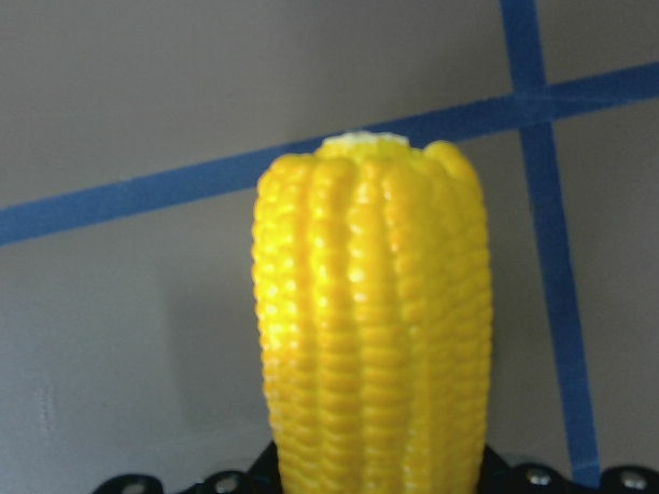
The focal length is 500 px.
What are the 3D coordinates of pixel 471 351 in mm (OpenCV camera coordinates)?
(31, 23, 108)

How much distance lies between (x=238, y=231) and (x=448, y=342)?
7.1 cm

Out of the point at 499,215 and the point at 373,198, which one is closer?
the point at 373,198

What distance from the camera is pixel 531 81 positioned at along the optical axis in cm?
14.3

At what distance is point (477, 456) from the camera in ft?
0.37

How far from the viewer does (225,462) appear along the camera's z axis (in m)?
0.16

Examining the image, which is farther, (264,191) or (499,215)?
(499,215)

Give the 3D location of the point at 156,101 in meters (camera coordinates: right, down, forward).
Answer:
(-0.047, -0.040, 0.137)

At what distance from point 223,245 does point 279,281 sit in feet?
0.16

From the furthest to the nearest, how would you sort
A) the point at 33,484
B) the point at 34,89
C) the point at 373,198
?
the point at 33,484, the point at 34,89, the point at 373,198

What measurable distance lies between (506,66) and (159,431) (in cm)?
15.1

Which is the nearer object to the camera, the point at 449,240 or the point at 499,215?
the point at 449,240

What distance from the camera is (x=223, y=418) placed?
0.513 feet

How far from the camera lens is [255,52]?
0.14 meters

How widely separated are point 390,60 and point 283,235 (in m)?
0.07

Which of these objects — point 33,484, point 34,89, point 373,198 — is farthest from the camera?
point 33,484

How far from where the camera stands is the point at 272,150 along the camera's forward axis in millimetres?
142

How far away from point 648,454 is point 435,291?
0.13 meters

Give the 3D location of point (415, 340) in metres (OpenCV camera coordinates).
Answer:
(0.017, 0.019, 0.100)

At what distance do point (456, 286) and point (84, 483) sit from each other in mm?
134

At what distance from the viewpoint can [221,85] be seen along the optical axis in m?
0.14

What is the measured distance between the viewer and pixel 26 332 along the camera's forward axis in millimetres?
147

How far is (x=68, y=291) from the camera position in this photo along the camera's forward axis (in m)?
0.15
